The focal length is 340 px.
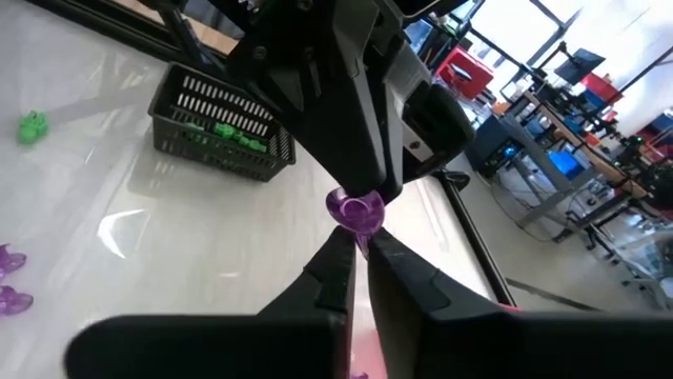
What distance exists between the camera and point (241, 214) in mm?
364

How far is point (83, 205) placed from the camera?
0.280m

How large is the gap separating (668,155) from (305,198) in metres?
3.865

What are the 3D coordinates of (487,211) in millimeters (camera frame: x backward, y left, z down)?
(-2863, -1279, 200)

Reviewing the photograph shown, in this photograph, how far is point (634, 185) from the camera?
278.2 centimetres

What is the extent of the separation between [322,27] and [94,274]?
246mm

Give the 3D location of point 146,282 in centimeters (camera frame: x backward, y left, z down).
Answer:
(-26.5, 14.6, 7.4)

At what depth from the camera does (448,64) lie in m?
3.985

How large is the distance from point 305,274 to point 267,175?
0.338 meters

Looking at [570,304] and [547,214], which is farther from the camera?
[547,214]

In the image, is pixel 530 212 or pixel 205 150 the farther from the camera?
pixel 530 212

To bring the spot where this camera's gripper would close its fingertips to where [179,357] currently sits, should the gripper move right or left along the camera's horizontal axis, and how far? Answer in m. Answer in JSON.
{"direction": "left", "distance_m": 0.026}

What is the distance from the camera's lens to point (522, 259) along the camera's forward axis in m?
2.569

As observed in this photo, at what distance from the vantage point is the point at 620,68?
328.6 cm

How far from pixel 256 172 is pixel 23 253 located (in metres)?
0.213

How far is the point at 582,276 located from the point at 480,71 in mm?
2431

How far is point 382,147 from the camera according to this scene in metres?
0.102

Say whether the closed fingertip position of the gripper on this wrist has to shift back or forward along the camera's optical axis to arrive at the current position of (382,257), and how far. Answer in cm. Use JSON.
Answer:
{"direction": "back", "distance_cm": 2.5}

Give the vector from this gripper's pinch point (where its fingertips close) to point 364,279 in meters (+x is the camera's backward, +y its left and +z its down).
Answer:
(-0.287, -0.024, 0.088)

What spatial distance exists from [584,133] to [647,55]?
0.941m

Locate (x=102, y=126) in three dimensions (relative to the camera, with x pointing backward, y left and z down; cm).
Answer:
(-34.6, 23.6, -6.1)

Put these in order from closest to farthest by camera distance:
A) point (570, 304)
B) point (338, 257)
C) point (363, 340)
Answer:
point (338, 257) → point (363, 340) → point (570, 304)

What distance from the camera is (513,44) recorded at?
3945mm

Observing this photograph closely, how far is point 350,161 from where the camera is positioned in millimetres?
101

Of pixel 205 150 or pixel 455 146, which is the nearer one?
pixel 455 146

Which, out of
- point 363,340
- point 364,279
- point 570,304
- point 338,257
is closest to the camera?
point 338,257

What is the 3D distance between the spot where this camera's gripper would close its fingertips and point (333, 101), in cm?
4.7
